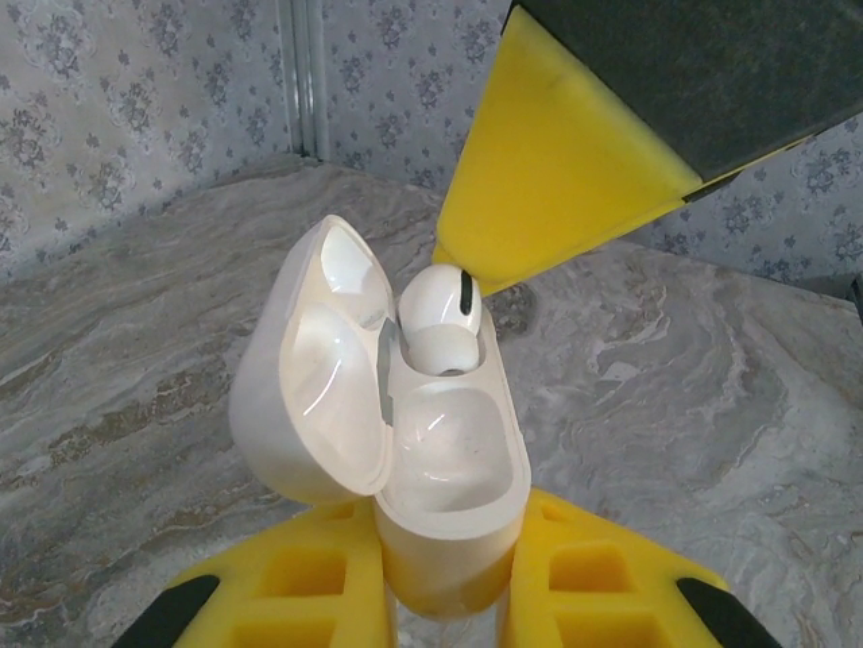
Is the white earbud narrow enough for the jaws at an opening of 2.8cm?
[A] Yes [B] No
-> [A]
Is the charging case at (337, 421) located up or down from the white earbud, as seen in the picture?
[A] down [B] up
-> [A]
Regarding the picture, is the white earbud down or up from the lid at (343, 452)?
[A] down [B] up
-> [B]
